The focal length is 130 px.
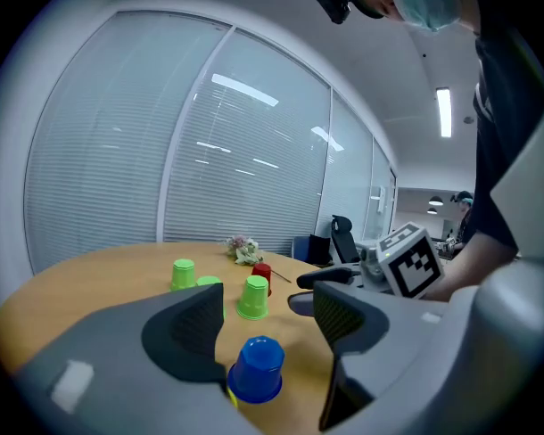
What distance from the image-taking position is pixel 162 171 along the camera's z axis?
53.8 centimetres

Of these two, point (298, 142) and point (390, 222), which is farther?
point (390, 222)

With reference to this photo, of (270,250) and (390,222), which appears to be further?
(390,222)

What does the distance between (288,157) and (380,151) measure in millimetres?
2214

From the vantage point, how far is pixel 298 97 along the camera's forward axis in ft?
2.889

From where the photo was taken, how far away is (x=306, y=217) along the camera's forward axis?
1.064m

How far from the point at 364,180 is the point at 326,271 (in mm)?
1869

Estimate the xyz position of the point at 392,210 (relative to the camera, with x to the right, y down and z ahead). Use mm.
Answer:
(3119, -186, 2784)

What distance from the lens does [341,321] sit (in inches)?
2.35

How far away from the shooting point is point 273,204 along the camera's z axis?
0.894 meters

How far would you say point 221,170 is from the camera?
0.701 m

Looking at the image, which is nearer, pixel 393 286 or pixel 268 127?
pixel 393 286

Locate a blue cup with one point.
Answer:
(257, 367)

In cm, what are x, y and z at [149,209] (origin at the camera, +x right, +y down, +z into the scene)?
(-59.7, -4.4, 52.7)

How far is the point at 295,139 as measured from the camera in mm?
919

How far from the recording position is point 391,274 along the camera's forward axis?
99 mm

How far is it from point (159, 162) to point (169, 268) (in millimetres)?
515

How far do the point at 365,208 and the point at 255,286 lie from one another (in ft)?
6.426
